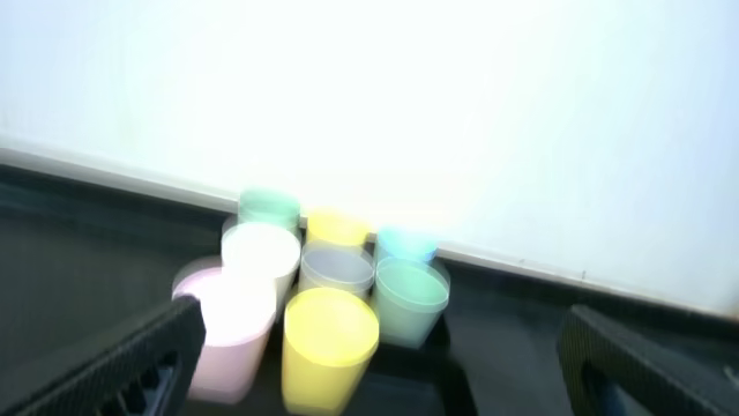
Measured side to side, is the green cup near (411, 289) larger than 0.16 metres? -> no
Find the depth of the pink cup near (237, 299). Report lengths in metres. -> 0.313 metres
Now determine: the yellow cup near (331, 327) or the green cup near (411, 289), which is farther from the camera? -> the green cup
